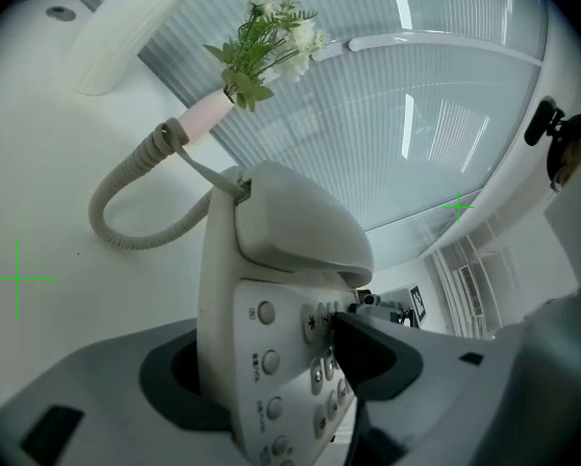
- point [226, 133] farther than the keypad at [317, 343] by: 0.31 meters
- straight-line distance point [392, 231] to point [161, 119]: 1.46 meters
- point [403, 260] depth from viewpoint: 2.35 meters
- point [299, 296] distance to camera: 0.07 meters
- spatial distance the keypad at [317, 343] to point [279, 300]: 0.04 meters
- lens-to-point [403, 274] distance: 2.65 meters
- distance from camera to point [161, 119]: 0.20 meters
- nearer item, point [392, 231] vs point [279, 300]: Point [279, 300]
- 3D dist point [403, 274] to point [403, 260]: 0.54 meters
